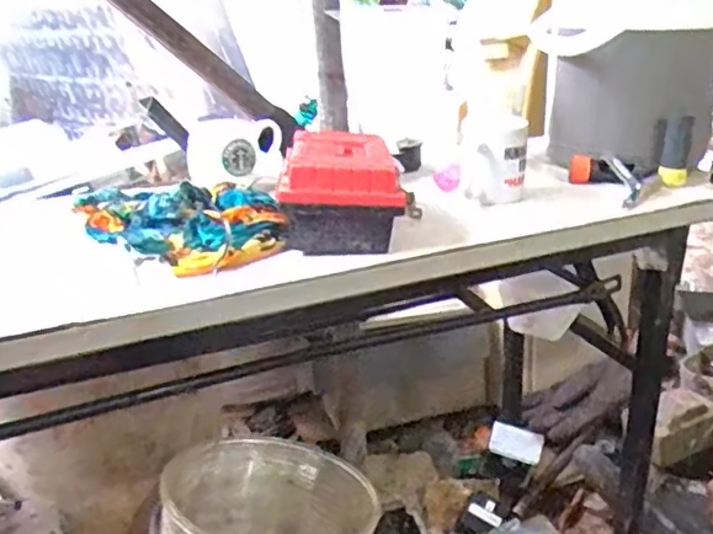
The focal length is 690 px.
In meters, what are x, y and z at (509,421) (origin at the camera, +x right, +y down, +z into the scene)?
(0.295, 0.299, 1.327)

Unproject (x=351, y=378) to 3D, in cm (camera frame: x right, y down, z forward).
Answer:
(-0.8, 19.9, 123.6)

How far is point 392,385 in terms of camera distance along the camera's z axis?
1609mm

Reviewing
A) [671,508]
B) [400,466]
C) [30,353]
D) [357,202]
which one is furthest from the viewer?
[400,466]

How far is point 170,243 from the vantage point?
712 millimetres

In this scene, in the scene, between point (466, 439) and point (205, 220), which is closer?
point (205, 220)

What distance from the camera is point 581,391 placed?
1.434m

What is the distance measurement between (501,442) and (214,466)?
0.567 metres

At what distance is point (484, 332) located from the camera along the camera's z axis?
1.494m

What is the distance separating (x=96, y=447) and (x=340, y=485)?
358mm

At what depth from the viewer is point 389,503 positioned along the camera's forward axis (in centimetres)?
121.3

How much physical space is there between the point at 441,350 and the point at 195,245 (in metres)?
0.939

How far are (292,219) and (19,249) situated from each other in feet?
1.167

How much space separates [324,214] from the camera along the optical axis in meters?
0.677

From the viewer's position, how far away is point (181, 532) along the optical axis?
810 mm

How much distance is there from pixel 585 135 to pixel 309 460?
2.056 ft

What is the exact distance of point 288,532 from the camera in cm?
106.9

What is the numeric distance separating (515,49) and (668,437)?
834 mm

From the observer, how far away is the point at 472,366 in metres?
1.531

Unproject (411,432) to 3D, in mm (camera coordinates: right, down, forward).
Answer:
(119, 355, 1482)

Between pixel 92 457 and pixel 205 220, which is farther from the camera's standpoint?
pixel 92 457

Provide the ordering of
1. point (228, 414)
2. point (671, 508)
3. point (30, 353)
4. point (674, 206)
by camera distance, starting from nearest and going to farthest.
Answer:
point (30, 353)
point (674, 206)
point (671, 508)
point (228, 414)

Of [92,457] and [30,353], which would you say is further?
[92,457]
